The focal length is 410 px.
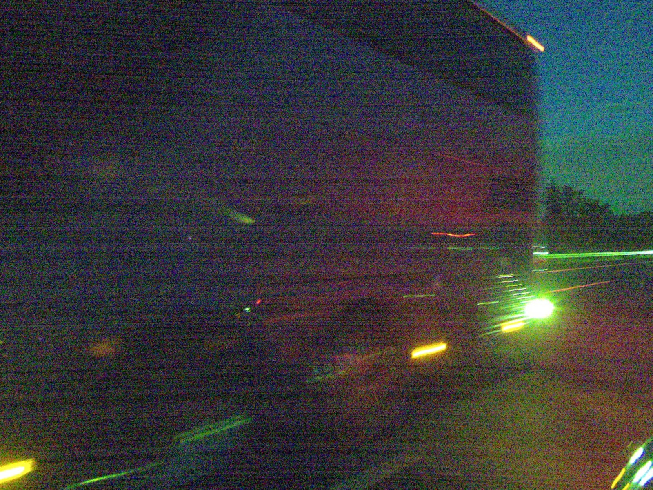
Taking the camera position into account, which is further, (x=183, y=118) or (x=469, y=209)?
(x=469, y=209)

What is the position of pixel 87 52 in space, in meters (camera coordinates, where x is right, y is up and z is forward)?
(-1.05, 0.82, 1.79)

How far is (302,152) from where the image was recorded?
258cm

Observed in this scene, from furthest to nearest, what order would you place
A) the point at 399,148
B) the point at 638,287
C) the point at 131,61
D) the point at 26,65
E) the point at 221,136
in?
the point at 638,287
the point at 399,148
the point at 221,136
the point at 131,61
the point at 26,65

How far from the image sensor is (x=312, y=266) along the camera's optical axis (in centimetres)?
266

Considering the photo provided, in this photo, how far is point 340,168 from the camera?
2795 millimetres

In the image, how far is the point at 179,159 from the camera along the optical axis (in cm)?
197

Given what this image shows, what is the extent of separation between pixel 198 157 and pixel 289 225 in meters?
0.66

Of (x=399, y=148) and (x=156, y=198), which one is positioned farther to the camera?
(x=399, y=148)

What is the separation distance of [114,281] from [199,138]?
2.72 feet

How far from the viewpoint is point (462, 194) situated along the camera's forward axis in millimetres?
3725

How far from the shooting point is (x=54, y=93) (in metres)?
1.67

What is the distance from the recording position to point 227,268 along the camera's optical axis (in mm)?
2255

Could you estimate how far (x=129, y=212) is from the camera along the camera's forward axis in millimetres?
1874

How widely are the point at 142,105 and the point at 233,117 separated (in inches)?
22.5

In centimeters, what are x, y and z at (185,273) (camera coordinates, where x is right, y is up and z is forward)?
(-73, -14, 210)

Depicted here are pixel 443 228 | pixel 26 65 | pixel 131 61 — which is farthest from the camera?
pixel 443 228

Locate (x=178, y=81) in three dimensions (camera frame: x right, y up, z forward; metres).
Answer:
(-0.75, 0.80, 2.05)

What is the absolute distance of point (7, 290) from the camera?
163cm

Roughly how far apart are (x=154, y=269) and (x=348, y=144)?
156 centimetres

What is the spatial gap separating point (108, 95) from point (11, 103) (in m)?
0.37

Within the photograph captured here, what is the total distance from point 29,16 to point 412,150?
2.48 m

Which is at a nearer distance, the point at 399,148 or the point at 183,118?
the point at 183,118
